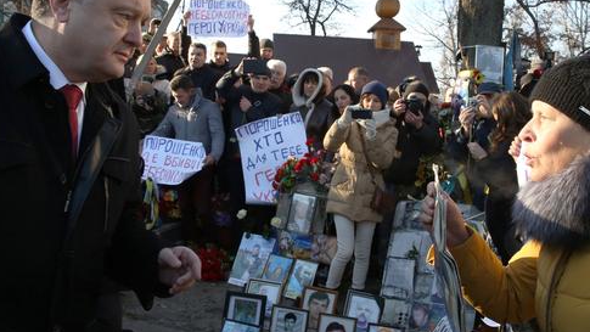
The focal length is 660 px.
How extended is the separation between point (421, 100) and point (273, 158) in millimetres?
1644

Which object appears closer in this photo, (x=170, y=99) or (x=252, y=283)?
(x=252, y=283)

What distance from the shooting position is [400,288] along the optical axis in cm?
559

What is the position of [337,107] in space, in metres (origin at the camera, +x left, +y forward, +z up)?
(-0.46, 7.09, 0.63)

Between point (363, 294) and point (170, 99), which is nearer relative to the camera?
point (363, 294)

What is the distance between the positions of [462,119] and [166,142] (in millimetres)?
3189

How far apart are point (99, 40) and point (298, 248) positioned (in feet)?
14.8

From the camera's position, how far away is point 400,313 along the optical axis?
4.99 metres

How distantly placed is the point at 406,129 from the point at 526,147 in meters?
4.34

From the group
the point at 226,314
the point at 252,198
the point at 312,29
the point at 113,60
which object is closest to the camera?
the point at 113,60

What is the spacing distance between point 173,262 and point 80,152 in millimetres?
458

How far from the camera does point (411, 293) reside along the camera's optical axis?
214 inches

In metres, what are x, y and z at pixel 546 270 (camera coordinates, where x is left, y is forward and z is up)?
(-0.74, 1.89, -0.31)

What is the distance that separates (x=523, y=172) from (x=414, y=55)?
21665 millimetres

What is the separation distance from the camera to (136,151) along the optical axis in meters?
2.27

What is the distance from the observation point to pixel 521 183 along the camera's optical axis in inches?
98.4

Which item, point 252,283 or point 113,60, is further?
point 252,283

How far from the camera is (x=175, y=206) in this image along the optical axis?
7348 millimetres

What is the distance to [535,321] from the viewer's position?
2.27 metres

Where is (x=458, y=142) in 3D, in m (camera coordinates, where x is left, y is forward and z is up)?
(-1.50, 6.00, 0.21)

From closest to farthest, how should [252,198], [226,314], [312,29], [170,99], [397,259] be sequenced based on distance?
[226,314] < [397,259] < [252,198] < [170,99] < [312,29]

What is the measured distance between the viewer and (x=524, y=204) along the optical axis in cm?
194

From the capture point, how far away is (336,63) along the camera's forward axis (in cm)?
2294
